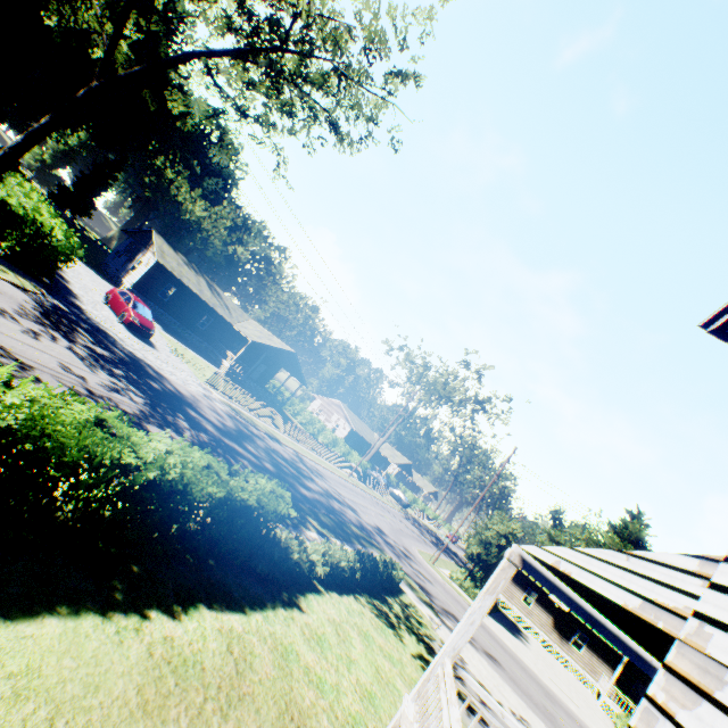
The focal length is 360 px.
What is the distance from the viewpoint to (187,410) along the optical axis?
1639 centimetres

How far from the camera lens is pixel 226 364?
38062 millimetres

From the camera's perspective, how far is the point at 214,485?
6891mm

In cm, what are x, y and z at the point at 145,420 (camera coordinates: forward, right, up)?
(1186, -713, -183)

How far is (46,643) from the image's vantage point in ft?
13.6

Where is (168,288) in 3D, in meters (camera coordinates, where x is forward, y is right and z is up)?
(44.75, -23.98, 9.30)

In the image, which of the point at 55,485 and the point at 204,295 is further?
the point at 204,295

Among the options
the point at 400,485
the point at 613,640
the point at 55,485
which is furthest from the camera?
the point at 400,485

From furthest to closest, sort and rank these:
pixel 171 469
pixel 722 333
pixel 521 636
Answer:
pixel 521 636
pixel 171 469
pixel 722 333

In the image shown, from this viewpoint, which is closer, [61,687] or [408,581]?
[61,687]

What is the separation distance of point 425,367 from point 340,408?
1807cm

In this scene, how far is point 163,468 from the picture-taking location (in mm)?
5828

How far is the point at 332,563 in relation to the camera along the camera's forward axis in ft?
36.7

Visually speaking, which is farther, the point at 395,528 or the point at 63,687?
the point at 395,528

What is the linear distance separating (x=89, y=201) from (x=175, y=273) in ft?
142

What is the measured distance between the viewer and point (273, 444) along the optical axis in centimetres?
2450

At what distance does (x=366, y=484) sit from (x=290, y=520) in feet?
119

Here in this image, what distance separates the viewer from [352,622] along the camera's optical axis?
1020 centimetres

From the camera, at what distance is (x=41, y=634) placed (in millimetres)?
4195

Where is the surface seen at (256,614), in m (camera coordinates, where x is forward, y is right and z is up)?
(7.39, -2.18, -5.09)

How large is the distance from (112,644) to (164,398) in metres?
12.0

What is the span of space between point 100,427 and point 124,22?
20143 mm

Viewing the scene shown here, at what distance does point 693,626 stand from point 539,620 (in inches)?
1716
